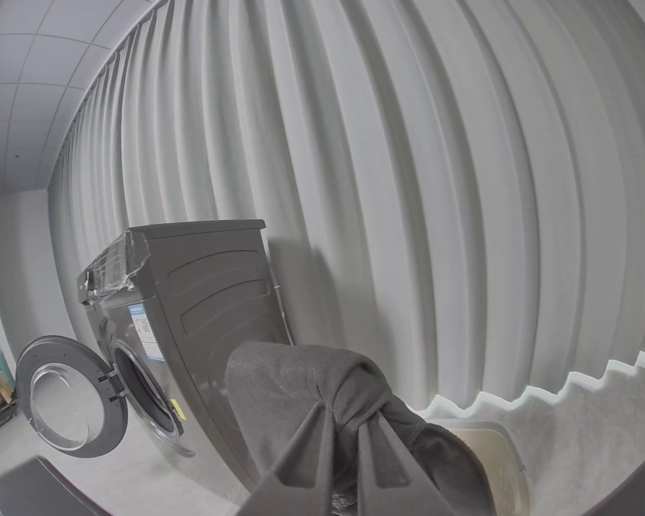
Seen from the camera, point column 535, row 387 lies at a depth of 564 millimetres.
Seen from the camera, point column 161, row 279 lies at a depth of 361 millimetres.
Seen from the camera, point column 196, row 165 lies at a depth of 944 millimetres.
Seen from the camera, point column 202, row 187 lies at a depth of 956 millimetres.
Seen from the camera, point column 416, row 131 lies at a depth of 622 millimetres.
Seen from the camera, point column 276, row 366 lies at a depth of 92 millimetres.
